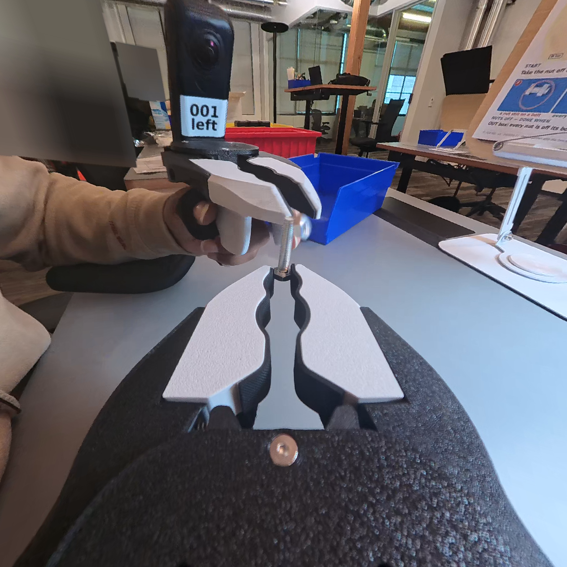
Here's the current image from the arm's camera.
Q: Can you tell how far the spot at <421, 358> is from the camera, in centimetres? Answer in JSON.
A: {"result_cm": 7.4}
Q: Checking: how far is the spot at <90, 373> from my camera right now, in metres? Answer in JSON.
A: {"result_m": 0.214}
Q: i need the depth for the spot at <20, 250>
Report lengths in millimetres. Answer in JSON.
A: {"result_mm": 268}
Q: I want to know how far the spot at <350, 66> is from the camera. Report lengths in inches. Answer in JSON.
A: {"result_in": 150.0}
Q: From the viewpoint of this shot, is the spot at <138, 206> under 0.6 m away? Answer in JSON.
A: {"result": true}
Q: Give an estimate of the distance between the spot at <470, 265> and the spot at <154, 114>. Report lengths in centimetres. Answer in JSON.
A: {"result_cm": 169.1}
